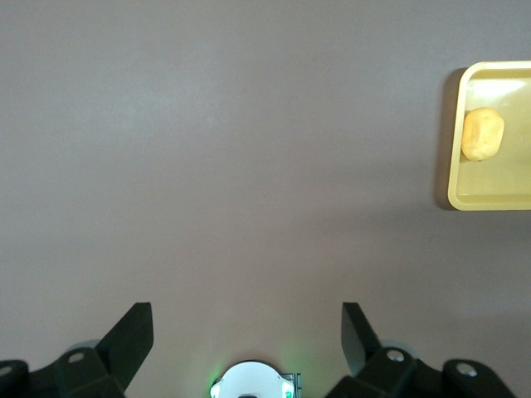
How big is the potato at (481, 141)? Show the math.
Physical size ≈ 9.3 cm
Edges: (479, 160), (486, 108)
Size in the image = √((486 − 479)² + (160 − 108)²) = 52 px
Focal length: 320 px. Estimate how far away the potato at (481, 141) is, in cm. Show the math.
Distance = focal length × physical size / size in the image = 320 × 9.3 / 52 = 57.2 cm
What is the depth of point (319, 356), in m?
0.711
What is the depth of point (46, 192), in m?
0.648
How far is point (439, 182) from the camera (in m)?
0.621
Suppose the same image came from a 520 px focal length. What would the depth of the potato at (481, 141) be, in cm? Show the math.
Distance = focal length × physical size / size in the image = 520 × 9.3 / 52 = 93.0 cm
